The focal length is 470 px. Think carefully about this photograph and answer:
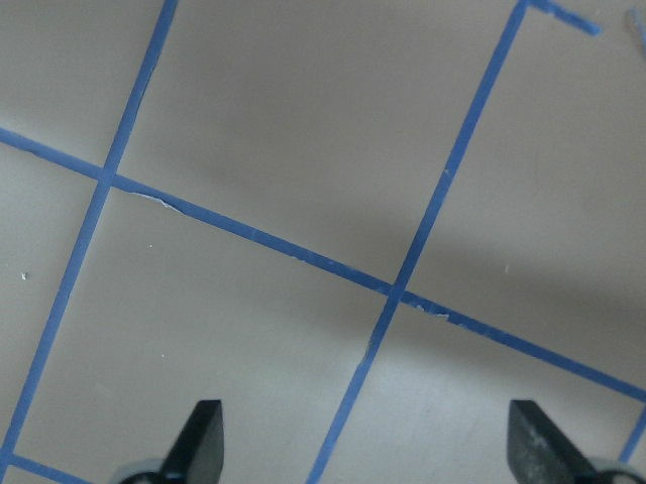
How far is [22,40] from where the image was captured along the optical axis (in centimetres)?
36.9

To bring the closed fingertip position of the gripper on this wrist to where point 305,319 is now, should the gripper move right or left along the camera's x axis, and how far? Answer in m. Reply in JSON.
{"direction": "left", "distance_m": 0.031}

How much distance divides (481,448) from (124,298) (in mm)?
346

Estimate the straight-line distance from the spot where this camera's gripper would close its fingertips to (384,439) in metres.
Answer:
0.29

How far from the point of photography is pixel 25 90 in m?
0.37

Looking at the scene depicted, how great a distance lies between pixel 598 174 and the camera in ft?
1.34

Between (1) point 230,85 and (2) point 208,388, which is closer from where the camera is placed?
(1) point 230,85

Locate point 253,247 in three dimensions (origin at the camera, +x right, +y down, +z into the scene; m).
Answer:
(-0.063, 0.005, 0.397)

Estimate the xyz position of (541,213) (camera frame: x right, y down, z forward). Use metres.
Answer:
(0.187, -0.024, 0.408)

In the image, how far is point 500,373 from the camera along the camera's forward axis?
421mm

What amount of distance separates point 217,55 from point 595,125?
12.83 inches

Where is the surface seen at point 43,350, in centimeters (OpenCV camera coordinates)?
(-24.1, 9.3, 39.6)

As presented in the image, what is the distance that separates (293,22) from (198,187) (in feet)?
0.51

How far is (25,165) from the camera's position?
1.244ft

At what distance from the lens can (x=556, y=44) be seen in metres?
0.39

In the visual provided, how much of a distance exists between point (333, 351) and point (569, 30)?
0.34 m

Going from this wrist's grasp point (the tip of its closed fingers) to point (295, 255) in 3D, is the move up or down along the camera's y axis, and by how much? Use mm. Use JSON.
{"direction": "up", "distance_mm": 46}

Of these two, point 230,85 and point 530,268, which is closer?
point 230,85

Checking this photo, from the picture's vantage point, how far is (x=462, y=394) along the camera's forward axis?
1.383 ft

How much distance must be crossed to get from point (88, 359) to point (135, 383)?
0.147 ft

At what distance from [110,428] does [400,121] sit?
365 mm

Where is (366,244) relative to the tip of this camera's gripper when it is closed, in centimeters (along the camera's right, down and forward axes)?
(2.2, -5.6, 24.2)

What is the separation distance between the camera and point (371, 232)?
0.40 meters

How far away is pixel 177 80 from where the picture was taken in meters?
0.38

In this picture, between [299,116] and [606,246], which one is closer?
[299,116]
